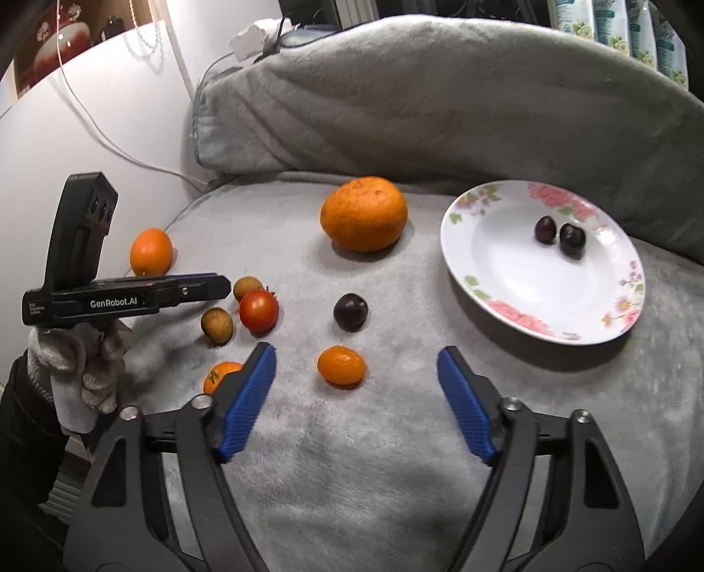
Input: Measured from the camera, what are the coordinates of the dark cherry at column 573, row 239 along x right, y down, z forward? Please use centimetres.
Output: (18.3, -3.3, 17.1)
